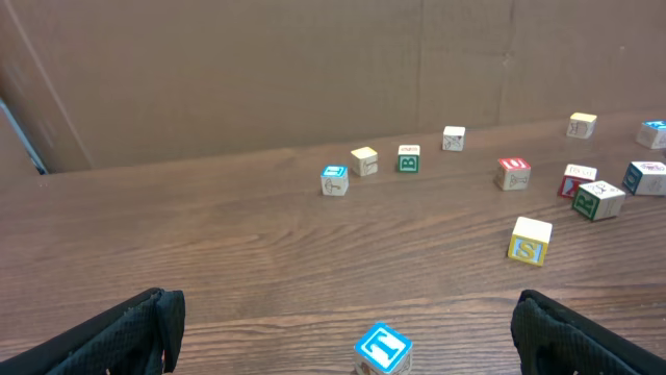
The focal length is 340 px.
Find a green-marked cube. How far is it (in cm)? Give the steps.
Position in the image: (593, 200)
Edges: (590, 220), (606, 181)
Size in pixels = √((606 − 590)² + (220 − 181)²) = 42 px
Actual size ≈ 4.7 cm
Depth = focal length × actual size / size in pixels = 340 × 4.7 / 42 = 38.0 cm
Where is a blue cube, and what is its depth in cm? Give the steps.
Position in the image: (644, 178)
Edges: (644, 161), (644, 195)
Size in pixels = 195 − 161 = 34 px
Actual size ≈ 3.9 cm
Depth = focal length × actual size / size in pixels = 340 × 3.9 / 34 = 39.0 cm
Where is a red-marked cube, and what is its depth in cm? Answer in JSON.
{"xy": [575, 179], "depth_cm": 38.9}
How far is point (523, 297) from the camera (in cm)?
9.1
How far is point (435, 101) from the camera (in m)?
0.602
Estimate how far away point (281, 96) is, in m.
0.603
